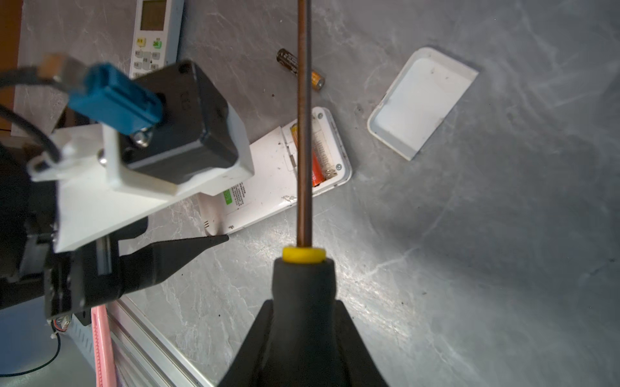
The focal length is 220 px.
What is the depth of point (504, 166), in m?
0.124
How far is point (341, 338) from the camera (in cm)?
7.0
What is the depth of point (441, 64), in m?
0.131
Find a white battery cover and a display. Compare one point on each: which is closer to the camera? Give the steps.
White battery cover: pixel (422, 100), depth ≈ 13.6 cm
Display: pixel (154, 15), depth ≈ 21.7 cm
Depths: 13.6 < 21.7
Closer: white battery cover
